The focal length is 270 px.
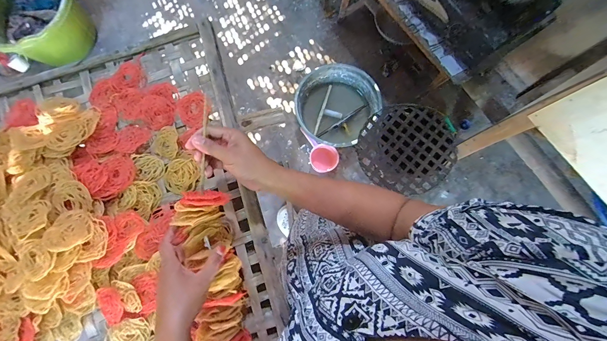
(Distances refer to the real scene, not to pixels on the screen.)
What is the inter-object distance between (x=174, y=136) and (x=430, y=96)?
4.608 feet

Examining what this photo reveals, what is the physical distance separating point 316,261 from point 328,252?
0.085ft

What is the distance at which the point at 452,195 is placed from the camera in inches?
54.08

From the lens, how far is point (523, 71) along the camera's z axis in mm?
1355

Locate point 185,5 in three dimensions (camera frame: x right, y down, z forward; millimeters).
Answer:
(-727, -1020, 1696)

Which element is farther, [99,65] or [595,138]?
[595,138]

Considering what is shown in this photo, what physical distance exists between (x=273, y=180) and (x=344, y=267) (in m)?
0.15

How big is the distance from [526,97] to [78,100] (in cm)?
159.2

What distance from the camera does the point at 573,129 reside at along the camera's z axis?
0.70m

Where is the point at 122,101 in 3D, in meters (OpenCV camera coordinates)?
(-0.358, -0.137, 0.543)

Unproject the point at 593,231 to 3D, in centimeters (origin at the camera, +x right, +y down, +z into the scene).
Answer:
(22.0, 4.6, 20.8)

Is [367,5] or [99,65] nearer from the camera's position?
[99,65]

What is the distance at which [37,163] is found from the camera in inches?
19.07

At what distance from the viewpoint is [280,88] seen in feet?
5.08

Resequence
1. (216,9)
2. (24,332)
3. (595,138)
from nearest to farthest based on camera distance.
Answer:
(24,332) < (595,138) < (216,9)

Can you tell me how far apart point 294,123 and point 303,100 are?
0.14 m

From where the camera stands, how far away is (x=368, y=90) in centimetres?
139.5

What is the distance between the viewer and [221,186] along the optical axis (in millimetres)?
517

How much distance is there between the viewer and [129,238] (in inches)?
18.33

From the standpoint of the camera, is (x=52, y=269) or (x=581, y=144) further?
(x=581, y=144)

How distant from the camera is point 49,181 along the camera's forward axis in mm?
468

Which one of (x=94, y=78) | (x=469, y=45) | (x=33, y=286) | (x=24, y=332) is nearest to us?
(x=33, y=286)

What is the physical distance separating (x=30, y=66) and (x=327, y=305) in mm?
2178
